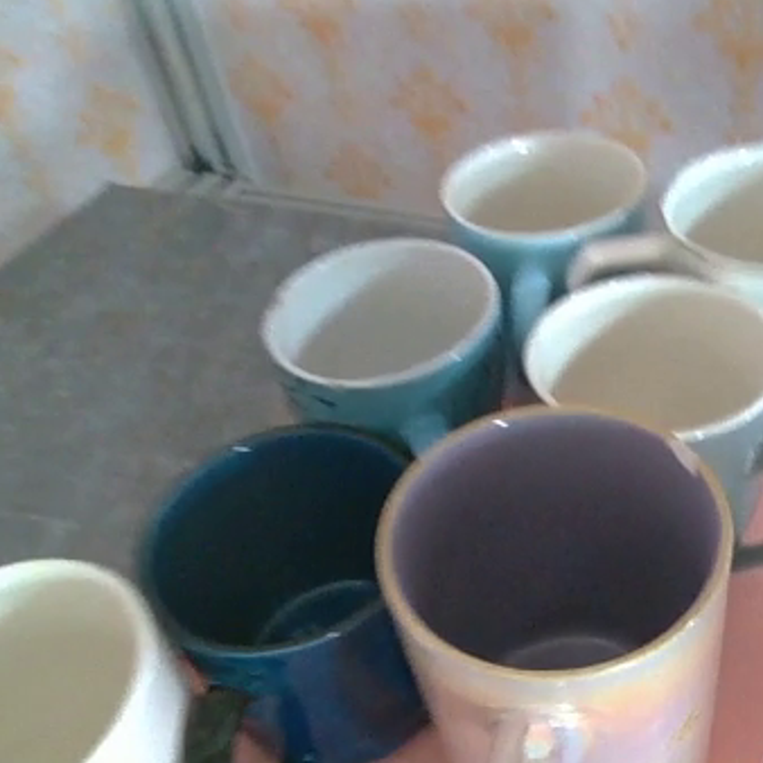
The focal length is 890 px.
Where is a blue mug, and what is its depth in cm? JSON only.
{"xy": [380, 332], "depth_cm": 34.0}
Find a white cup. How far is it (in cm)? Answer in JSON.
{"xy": [10, 716], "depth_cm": 24.1}
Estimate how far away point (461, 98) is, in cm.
58.3
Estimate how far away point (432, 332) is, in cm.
33.3
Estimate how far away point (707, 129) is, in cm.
52.8
